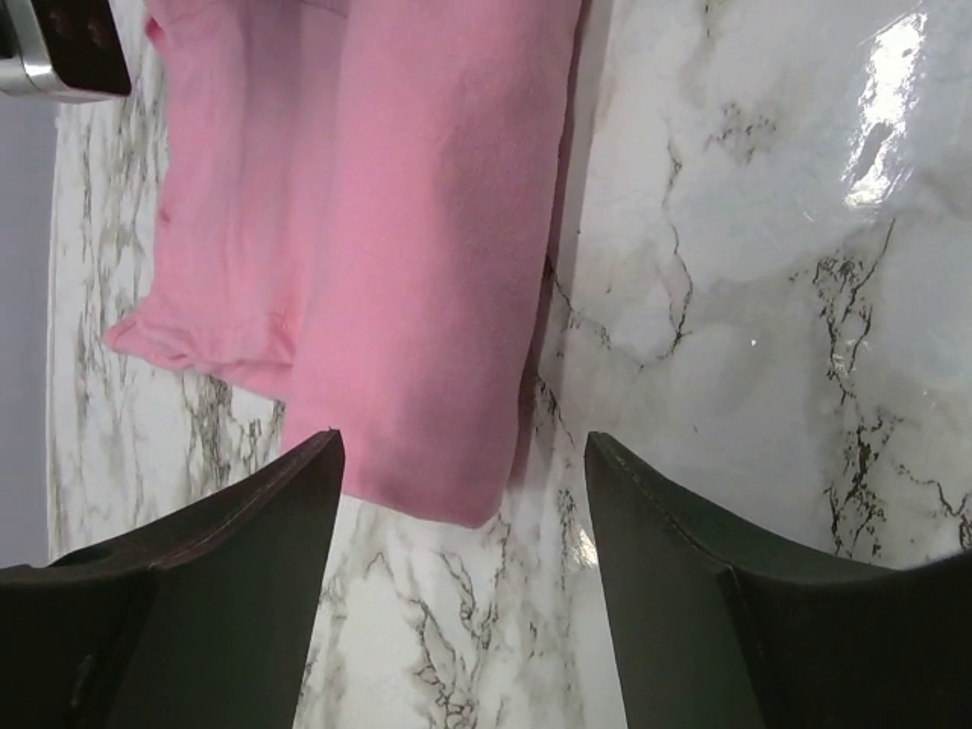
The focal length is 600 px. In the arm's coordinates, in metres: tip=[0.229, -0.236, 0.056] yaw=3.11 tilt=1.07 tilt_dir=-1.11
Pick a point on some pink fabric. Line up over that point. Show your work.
Pink fabric: pixel (375, 266)
Where the gripper would land: (559, 433)
Offset right in the image: about -0.028 m
Offset up in the image: about 0.048 m
Image right, in the arm's axes = (cos(yaw), sin(yaw)) = (cos(3.11), sin(3.11)) = (-1.000, 0.032)
Image up, in the arm's axes = (-sin(yaw), cos(yaw)) = (-0.032, -1.000)
Move = offset right * image right + offset up * image up = -0.028 * (-1.000, 0.032) + 0.048 * (-0.032, -1.000) = (0.026, -0.049) m
Target = tip + move = (0.229, -0.236) + (0.026, -0.049) = (0.255, -0.285) m
Length of the move = sqrt(0.026^2 + (-0.049)^2) = 0.055 m
Lined up already (within 0.02 m)? 0.055 >= 0.02, so no
